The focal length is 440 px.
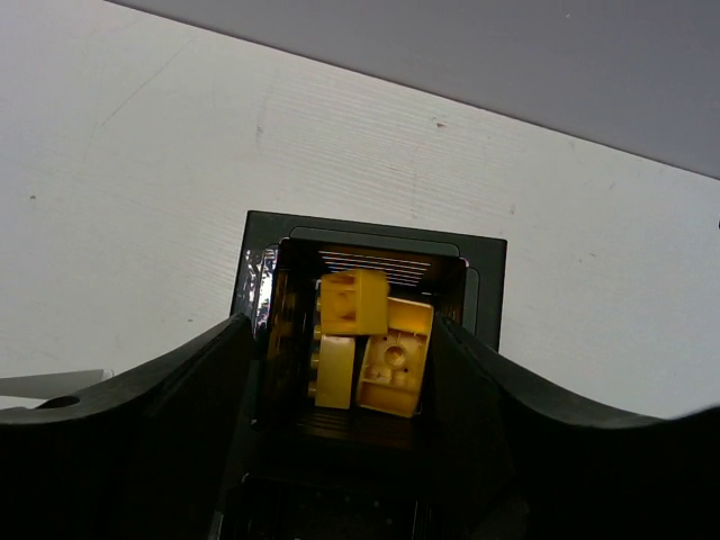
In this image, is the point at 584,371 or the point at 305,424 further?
the point at 584,371

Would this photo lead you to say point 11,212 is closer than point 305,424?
No

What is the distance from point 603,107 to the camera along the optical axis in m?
0.297

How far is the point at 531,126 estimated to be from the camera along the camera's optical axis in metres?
0.322

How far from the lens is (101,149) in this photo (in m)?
0.328

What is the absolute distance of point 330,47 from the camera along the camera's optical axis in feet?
1.067

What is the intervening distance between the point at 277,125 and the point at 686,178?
0.981 feet

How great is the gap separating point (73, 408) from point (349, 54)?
31.7 cm

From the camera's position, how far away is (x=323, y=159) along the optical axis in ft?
1.056

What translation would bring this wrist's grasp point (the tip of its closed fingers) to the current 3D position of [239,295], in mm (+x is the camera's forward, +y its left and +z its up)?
(27, 42, 9)

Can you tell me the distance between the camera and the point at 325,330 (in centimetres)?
21.8

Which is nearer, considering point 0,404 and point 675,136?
point 0,404

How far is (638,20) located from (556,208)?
11.9 cm

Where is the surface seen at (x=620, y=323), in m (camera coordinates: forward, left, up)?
(0.297, -0.177, -0.032)

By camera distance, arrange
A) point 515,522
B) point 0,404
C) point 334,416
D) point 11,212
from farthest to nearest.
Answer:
point 11,212 > point 0,404 > point 334,416 > point 515,522

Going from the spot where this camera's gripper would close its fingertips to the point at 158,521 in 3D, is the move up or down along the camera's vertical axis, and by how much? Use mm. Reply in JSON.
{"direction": "down", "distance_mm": 30}

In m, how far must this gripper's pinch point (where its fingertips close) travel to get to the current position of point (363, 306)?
0.064

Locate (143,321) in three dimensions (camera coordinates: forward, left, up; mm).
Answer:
(306, 152, -31)

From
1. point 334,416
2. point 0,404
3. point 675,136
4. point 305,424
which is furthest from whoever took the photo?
point 675,136

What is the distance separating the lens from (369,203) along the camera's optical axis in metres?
0.316

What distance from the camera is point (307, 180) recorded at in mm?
320

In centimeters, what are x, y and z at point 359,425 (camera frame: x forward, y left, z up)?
(19.4, 0.0, -6.6)

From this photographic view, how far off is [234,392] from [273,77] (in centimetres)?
27.8

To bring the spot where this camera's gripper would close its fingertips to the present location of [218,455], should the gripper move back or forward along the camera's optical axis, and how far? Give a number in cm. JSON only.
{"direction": "back", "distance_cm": 3.3}

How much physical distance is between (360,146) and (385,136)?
0.020m

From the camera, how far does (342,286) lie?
219mm

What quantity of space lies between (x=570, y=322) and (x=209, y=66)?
0.325 m
